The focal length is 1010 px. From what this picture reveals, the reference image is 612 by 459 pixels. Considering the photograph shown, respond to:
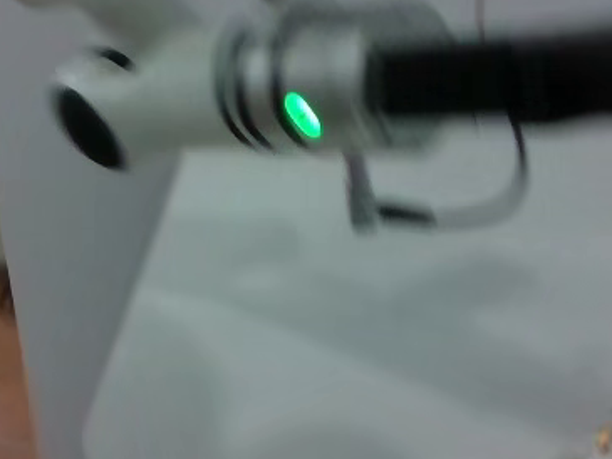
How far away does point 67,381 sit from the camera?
86.8 centimetres

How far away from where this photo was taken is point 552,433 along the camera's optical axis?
1.410ft

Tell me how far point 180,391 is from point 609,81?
0.732 ft

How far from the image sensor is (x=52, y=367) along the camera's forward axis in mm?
863

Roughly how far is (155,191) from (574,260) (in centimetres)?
34.3

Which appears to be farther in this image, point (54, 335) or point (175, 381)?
point (54, 335)

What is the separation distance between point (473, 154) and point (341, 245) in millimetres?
168

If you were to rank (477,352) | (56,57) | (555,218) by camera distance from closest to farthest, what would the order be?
(477,352), (555,218), (56,57)

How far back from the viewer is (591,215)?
0.629 meters

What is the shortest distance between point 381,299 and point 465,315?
4.4cm

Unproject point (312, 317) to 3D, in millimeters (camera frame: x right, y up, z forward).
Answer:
(3, -45, 513)

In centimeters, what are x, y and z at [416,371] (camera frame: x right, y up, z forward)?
(5.1, -6.5, 47.0)

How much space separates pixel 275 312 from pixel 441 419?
115 mm

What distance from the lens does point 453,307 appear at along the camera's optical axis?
20.66 inches

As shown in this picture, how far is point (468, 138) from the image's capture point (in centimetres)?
73.9

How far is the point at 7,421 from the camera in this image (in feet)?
4.857

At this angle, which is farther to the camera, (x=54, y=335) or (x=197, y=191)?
(x=54, y=335)

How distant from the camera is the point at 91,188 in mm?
785

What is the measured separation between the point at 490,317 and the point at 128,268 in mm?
383

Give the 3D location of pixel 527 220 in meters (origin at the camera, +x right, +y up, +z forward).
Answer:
(0.133, 0.006, 0.621)

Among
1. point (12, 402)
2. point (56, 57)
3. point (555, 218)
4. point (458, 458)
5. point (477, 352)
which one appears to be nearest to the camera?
point (458, 458)

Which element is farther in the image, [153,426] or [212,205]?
[212,205]

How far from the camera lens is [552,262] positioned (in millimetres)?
572
